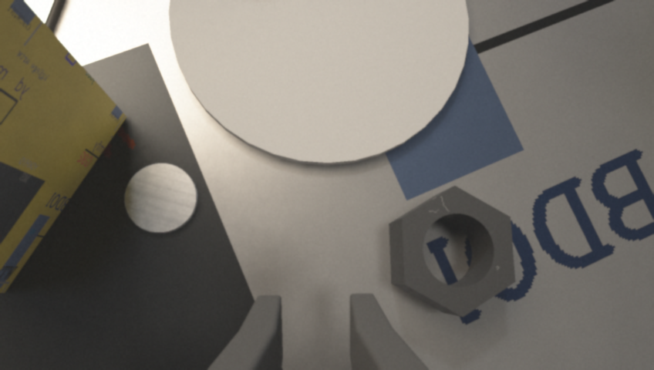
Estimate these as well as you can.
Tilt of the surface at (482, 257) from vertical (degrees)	0
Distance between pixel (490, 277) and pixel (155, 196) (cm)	10.0
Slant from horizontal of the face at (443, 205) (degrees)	0
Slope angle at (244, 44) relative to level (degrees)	0
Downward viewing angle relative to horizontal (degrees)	79
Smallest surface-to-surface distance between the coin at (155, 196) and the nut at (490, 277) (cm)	5.9
